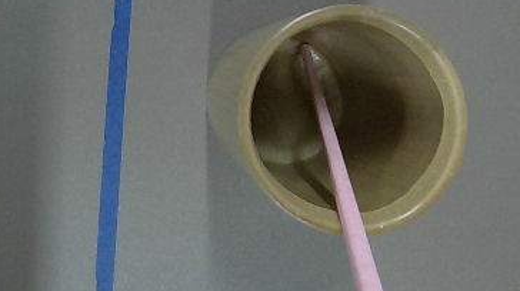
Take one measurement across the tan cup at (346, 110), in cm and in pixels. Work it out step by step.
True size: about 8.0 cm
Endpoints: (260, 186), (431, 38)
Apparent size = sqrt((431 - 260)^2 + (186 - 38)^2) = 226 px
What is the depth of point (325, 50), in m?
0.341
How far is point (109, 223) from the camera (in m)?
0.357
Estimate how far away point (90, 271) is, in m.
0.356
